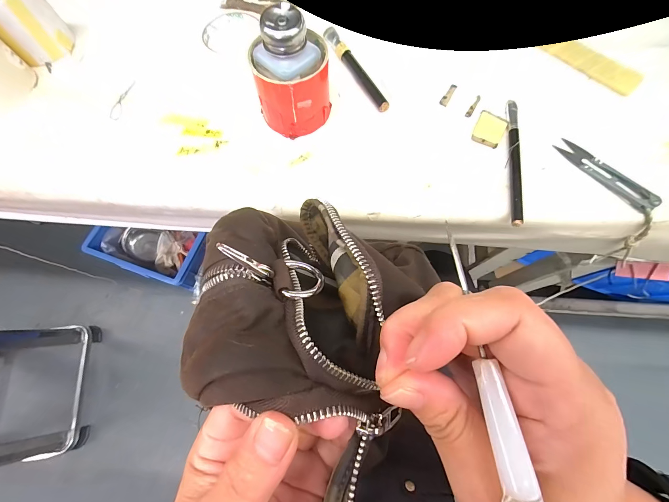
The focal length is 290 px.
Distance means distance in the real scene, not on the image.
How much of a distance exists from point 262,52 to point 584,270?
61.9 cm

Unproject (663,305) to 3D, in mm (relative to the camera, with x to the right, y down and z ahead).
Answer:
(1136, 190, 990)

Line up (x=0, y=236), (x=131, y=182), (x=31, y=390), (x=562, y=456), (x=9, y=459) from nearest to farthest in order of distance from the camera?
(x=562, y=456), (x=131, y=182), (x=9, y=459), (x=0, y=236), (x=31, y=390)

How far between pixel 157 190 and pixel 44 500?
178.0cm

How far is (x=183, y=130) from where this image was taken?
33.7 centimetres

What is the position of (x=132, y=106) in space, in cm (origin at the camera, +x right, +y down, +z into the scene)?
(-24.6, -17.6, 34.9)

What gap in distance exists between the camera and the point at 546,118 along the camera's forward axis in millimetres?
320

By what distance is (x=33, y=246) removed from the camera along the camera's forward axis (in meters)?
0.98

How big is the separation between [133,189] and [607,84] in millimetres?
562

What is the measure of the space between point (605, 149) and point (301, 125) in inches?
12.67

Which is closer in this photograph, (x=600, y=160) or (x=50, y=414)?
(x=600, y=160)

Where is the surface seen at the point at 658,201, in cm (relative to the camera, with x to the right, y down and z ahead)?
(29.6, -4.5, 26.1)

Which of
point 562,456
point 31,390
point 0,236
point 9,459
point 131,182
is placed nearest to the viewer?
point 562,456

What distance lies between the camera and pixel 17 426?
3.359 ft

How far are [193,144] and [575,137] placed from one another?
424mm

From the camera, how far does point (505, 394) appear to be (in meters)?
0.10

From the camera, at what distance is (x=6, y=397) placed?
99.9cm

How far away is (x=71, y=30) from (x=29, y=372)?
123.6 centimetres

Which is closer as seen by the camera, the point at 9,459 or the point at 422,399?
the point at 422,399

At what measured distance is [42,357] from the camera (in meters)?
1.07

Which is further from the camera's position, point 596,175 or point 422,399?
point 596,175

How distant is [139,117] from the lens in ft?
1.13

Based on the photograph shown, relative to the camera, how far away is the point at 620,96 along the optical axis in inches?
13.11
